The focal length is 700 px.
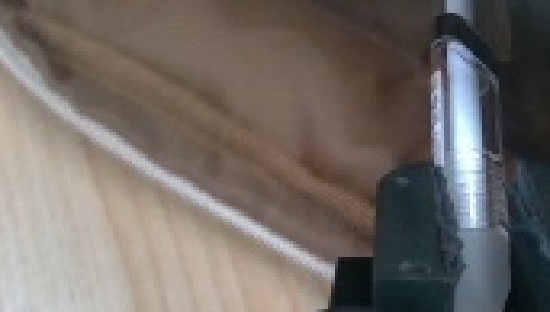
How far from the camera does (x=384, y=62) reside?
0.15 m

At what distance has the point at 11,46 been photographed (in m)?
0.17

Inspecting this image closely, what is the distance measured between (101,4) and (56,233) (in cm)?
5.4

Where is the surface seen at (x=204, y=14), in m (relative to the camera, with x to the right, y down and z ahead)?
(-0.015, -0.032, 0.167)

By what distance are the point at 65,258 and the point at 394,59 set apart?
0.263 ft

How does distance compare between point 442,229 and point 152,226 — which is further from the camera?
point 152,226

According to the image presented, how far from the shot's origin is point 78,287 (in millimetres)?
151

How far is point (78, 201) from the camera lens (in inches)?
6.30

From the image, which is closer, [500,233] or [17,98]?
[500,233]

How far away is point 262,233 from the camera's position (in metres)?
0.15

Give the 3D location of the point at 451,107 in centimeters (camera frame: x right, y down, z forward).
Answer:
(2.5, -0.7, 9.7)

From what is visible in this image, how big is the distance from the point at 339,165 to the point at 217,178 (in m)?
0.03

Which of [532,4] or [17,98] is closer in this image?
[532,4]

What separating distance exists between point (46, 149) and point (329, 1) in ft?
0.23

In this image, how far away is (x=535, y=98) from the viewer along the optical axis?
141 millimetres

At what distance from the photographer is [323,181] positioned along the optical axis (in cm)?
14.3

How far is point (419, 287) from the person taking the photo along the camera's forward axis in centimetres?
7.2

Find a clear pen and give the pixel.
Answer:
(464, 139)
